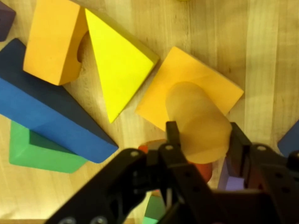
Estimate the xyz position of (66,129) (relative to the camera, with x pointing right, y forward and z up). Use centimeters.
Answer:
(-8.5, 24.0, -1.8)

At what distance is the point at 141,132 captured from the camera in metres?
0.26

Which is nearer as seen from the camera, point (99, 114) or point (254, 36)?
point (254, 36)

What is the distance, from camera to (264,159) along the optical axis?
0.11 m

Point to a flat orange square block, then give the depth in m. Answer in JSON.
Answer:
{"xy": [176, 66], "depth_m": 0.206}

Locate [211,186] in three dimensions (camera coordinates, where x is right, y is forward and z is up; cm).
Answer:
(7.2, 26.1, -8.6)

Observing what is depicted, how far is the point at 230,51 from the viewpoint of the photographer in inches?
8.40

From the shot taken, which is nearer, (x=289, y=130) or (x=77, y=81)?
(x=289, y=130)

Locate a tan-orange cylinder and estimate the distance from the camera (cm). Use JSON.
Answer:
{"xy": [201, 124], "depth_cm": 14.3}

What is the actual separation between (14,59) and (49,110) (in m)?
0.06

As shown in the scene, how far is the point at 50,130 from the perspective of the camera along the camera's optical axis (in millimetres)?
239

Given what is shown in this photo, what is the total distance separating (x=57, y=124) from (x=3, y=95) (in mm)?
53

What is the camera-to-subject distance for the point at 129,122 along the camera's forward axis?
0.26 metres

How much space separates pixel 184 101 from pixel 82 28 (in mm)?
118

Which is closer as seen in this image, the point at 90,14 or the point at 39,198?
the point at 90,14

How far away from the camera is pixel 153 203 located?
0.27 meters

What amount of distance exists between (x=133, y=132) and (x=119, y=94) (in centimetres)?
6.6

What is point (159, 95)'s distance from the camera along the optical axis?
0.711 ft

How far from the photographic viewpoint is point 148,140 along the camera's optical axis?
261mm

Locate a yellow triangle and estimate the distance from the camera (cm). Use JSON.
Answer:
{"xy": [117, 65], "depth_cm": 20.1}
